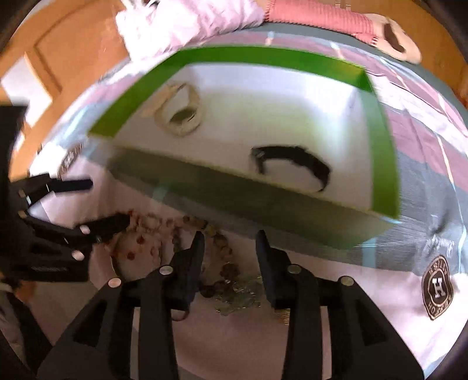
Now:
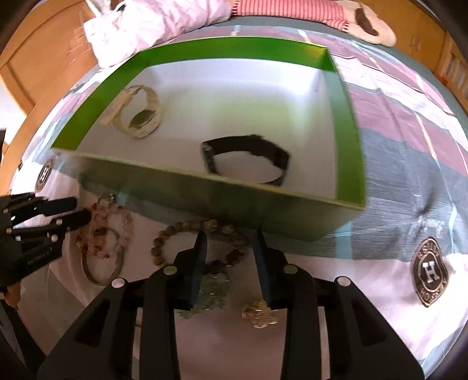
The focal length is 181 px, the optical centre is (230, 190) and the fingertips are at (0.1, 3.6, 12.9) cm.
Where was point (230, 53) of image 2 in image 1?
[269, 62]
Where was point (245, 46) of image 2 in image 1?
[286, 56]
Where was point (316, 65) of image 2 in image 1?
[352, 82]
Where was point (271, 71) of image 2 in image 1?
[309, 84]
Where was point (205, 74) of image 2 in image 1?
[245, 79]
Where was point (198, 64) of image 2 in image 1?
[237, 69]
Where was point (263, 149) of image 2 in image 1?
[306, 160]
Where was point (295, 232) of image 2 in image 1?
[330, 239]
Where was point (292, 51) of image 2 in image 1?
[330, 66]
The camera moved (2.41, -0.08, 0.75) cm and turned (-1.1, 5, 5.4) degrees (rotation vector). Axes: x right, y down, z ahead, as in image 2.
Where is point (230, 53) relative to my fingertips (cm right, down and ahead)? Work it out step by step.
In image 1: (269, 62)
Lens distortion: too large to triangulate
Depth by eye ≈ 18.5 cm
Right of the camera ≈ 0.0 cm
Down from the camera ≈ -17.8 cm
Offset = (right, down, depth) - fingertips = (0.0, -17.8, 18.5) - (0.1, 3.6, 12.9) = (-0.1, -21.4, 5.6) cm
Between the fingers? no
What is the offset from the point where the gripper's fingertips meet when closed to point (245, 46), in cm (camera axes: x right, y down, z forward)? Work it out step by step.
In image 1: (286, 56)
Lens distortion: too large to triangulate
Depth by eye ≈ 16.9 cm
Right of the camera ≈ 1.8 cm
Down from the camera ≈ -17.8 cm
Offset = (right, down, depth) - fingertips = (1.8, -17.8, 16.9) - (0.1, 3.6, 12.9) = (1.7, -21.4, 4.0) cm
Between the fingers? no
